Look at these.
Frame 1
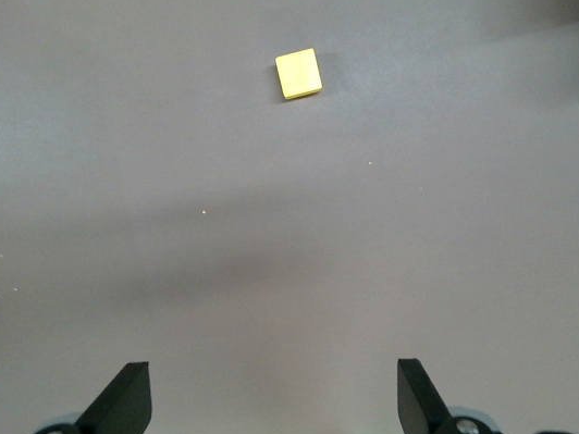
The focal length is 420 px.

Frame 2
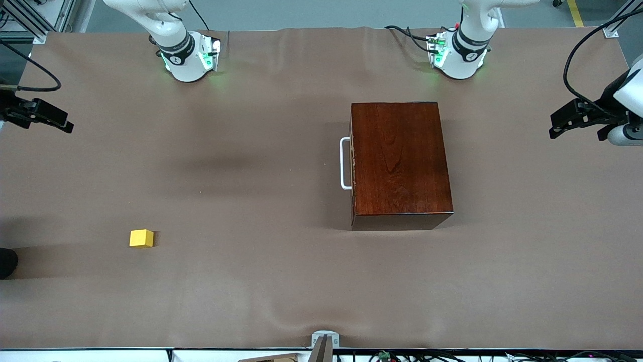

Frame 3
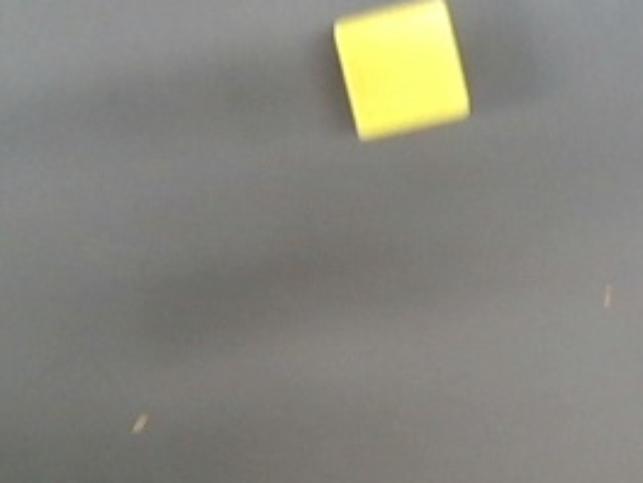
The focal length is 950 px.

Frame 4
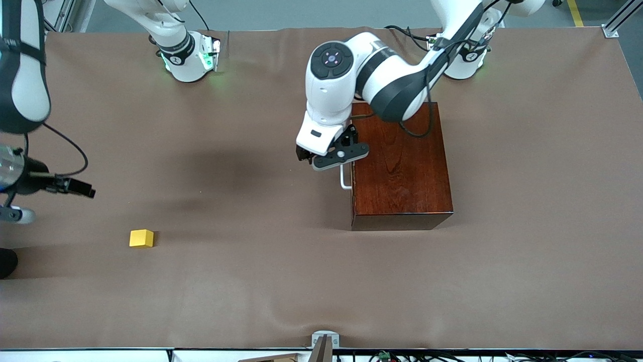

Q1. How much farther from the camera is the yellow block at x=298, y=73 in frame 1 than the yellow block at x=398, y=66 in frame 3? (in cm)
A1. 12 cm

